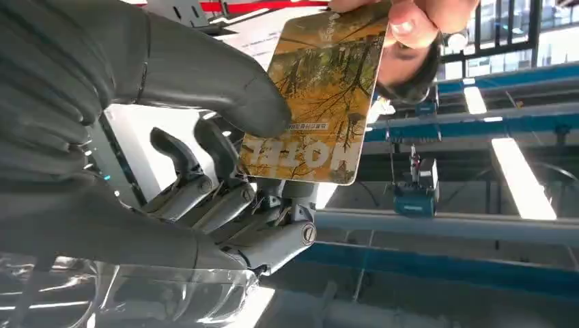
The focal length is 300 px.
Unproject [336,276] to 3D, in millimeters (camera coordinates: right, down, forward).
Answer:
(356, 841, 2251)

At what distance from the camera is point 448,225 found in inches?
80.80

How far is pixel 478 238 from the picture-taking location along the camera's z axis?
6.537 feet

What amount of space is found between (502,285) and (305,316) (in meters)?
1.25

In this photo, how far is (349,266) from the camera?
7.194ft

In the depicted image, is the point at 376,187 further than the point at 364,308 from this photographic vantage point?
Yes

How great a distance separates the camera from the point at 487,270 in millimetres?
1736

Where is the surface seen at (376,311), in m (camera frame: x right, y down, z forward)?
(0.568, 0.960, 1.934)

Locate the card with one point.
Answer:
(317, 96)

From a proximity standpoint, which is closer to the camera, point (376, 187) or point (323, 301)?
point (323, 301)

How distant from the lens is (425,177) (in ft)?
6.27

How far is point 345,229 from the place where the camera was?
250.2cm

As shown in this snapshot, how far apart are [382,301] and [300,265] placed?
2.291 ft

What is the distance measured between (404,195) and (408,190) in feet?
0.15

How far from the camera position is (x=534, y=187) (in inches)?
83.75

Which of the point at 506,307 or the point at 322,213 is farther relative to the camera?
the point at 322,213

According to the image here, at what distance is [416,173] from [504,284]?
802 mm

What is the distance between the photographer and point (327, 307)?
2065mm
